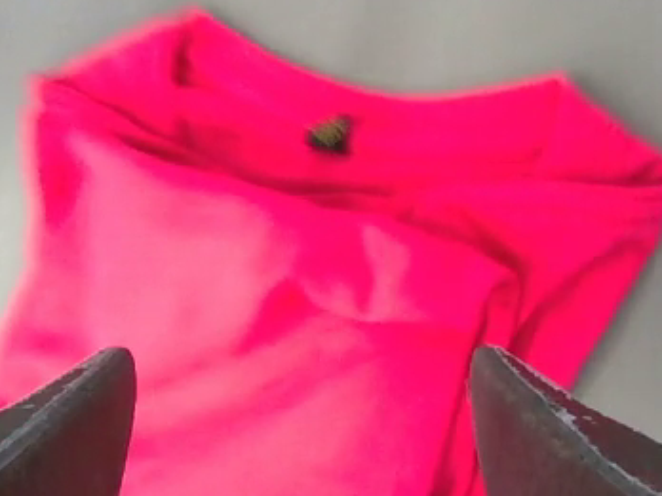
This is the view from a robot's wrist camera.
<question>Tell me how far into the scene pixel [303, 325] sits, measured from the camera. Reply in plain English.</question>
<answer>Maybe 24.7 cm.</answer>
<question>I'd like the distance from the camera to pixel [21, 306]. Reply in plain English.</question>
<answer>Roughly 31.5 cm.</answer>
<question>Estimate, in the real 3D scene, the distance from pixel [217, 244] to pixel [240, 390]. Reply in plain English.</question>
<answer>Around 5.1 cm.</answer>
